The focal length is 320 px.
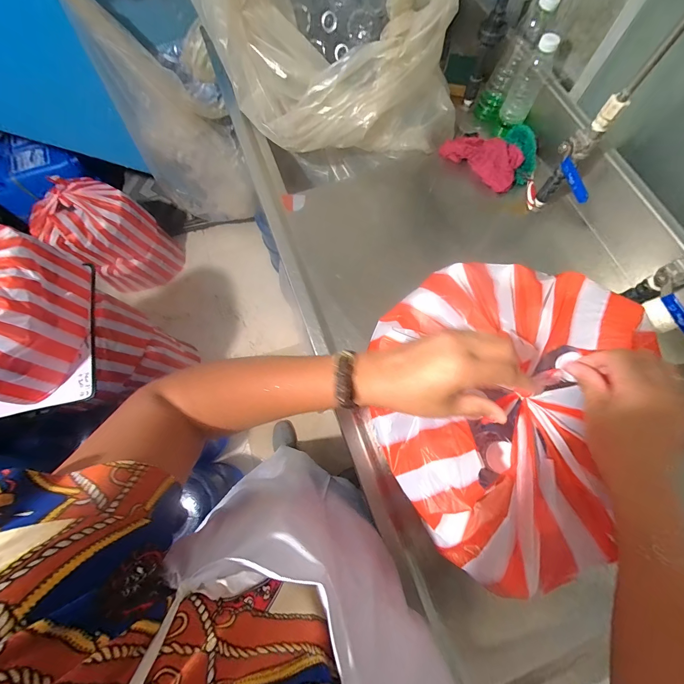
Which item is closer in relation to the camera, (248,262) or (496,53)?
(496,53)

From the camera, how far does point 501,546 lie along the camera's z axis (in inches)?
11.21

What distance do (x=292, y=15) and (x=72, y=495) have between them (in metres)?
0.869

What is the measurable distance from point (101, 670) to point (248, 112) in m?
0.897

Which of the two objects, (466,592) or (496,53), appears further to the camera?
(496,53)

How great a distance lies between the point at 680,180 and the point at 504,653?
86.4 cm

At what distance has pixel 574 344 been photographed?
316 mm

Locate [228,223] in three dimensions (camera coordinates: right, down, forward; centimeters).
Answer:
(-58.2, -60.7, 162.1)

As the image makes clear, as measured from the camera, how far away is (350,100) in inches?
24.12

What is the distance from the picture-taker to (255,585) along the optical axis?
0.207 metres

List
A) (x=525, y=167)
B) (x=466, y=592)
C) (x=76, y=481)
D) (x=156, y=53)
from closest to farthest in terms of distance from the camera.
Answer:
(x=76, y=481), (x=466, y=592), (x=525, y=167), (x=156, y=53)

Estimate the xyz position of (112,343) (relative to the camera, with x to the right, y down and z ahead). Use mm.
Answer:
(-636, 3, 877)

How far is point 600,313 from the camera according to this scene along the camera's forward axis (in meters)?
0.321

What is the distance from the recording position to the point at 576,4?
64.3 cm

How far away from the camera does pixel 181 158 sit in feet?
4.248

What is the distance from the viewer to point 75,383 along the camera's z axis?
80.2 centimetres

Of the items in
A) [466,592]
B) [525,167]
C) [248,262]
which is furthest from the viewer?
[248,262]

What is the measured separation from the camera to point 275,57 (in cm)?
64.5

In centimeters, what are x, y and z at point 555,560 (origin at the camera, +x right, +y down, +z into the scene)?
(19.1, 19.6, 28.3)

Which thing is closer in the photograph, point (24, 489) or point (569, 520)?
point (24, 489)

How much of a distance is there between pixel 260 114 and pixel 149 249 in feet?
3.219

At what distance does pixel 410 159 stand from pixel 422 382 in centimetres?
61.8

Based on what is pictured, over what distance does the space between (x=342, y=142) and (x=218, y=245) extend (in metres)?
1.161
